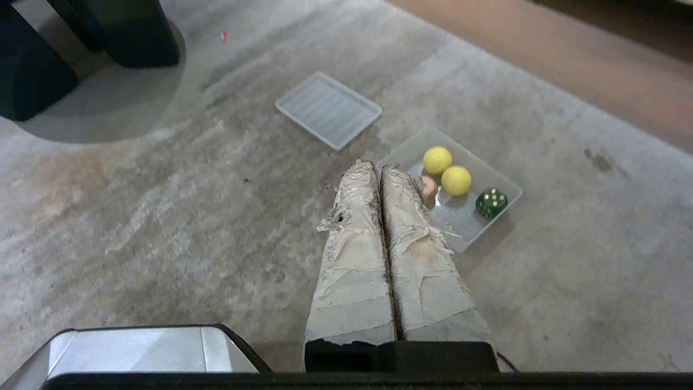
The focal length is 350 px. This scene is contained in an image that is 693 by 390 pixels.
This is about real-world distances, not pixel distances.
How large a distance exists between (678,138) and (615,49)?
350 mm

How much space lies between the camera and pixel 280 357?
26.63 inches

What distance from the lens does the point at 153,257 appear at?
0.821 metres

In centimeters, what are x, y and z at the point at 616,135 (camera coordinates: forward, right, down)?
(85.9, 67.9, -15.6)

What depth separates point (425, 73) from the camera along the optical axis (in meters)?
1.046

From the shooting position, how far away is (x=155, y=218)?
878 mm

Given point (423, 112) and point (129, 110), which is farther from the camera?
point (129, 110)

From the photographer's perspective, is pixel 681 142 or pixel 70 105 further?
pixel 70 105

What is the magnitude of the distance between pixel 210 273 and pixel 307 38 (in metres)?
0.851

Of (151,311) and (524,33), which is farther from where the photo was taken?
(524,33)

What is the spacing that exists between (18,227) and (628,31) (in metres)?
1.832

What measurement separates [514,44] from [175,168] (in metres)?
1.079

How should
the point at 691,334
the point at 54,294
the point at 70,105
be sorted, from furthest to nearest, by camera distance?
the point at 70,105 → the point at 54,294 → the point at 691,334

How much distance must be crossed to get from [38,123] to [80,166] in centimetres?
30.3

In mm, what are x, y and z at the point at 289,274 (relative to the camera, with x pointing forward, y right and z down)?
(761, -124, 168)

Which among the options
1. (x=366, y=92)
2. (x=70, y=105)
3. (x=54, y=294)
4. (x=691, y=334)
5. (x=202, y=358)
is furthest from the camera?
(x=70, y=105)

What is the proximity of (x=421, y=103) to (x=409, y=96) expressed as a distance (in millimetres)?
43

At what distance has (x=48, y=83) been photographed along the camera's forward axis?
1123 mm

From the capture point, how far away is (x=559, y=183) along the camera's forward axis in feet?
2.643

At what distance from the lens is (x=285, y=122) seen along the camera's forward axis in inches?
39.37

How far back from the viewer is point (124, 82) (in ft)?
3.904

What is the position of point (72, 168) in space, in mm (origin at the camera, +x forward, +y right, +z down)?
(1004, -793, -85)

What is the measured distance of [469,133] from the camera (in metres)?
0.908
